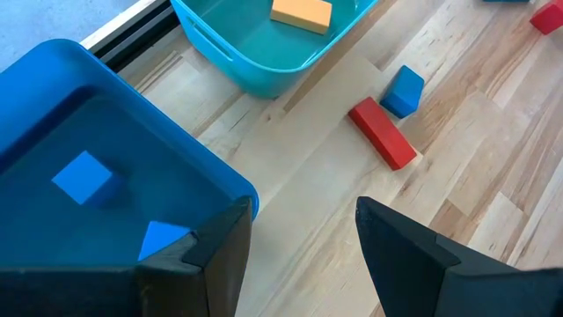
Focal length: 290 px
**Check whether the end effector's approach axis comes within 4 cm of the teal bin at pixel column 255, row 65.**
no

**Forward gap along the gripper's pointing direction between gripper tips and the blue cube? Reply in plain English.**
Roughly 19.8 cm.

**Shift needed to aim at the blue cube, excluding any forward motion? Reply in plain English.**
Translate 11.2 cm to the right and 2.4 cm up.

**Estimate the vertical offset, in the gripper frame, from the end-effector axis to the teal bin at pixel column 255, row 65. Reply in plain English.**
The up/down move of the end effector in its own frame that lines it up with the teal bin at pixel column 255, row 65 is 5.0 cm up.

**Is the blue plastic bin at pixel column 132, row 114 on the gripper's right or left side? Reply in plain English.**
Looks like left.

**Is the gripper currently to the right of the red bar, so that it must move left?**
no

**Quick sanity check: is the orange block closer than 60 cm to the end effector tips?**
yes

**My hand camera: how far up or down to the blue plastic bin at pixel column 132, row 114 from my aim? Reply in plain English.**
A correction of 0.9 cm up.

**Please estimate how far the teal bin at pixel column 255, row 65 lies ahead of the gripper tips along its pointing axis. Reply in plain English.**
The teal bin at pixel column 255, row 65 is 11.2 cm ahead.

